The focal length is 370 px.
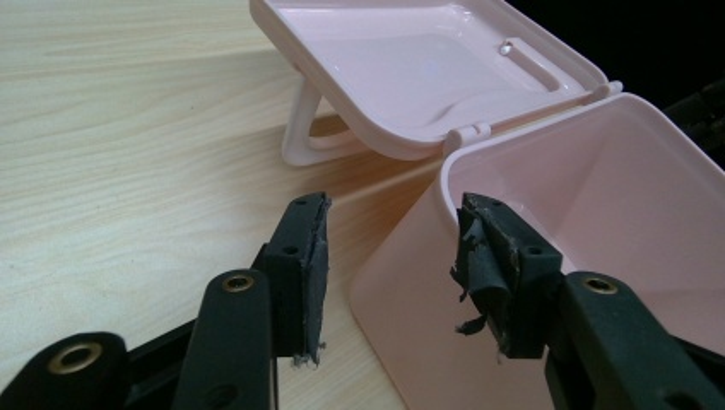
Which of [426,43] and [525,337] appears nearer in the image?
[525,337]

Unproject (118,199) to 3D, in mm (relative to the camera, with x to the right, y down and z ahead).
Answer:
(-145, -4, 219)

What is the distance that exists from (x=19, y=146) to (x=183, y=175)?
89 mm

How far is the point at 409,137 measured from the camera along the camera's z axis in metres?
0.15

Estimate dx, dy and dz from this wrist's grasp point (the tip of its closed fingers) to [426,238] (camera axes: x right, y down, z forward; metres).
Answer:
(0.017, 0.006, 0.040)

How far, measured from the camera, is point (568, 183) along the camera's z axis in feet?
0.99

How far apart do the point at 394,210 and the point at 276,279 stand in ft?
0.72

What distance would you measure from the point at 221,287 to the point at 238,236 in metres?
0.17

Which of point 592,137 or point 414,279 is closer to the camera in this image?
point 414,279

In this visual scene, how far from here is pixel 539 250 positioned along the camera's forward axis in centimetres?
7.5

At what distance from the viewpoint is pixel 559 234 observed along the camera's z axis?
32.6 cm

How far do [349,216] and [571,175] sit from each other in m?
0.18

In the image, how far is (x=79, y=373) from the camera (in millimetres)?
53

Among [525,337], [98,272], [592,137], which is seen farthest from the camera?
[592,137]

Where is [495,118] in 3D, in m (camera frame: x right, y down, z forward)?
(0.067, -0.044, 0.188)

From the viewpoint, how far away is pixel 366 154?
31.1cm

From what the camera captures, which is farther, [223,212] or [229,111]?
[229,111]

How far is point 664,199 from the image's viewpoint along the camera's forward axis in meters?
0.26

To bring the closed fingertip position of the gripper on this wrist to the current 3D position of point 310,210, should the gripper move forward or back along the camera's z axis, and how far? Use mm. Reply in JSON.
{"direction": "back", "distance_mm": 19}

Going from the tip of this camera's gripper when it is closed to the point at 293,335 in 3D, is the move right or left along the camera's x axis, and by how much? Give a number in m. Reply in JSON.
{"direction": "left", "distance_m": 0.024}

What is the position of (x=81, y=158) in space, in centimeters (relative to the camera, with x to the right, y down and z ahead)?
(-17.1, -2.9, 22.4)

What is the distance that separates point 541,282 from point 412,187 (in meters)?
0.24

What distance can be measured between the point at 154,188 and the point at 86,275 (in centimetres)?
6.2

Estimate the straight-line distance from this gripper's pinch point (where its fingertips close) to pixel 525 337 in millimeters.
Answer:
49

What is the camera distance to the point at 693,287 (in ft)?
0.85

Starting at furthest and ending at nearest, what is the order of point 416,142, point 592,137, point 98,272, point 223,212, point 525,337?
1. point 592,137
2. point 223,212
3. point 98,272
4. point 416,142
5. point 525,337

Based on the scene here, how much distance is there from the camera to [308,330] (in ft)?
0.26
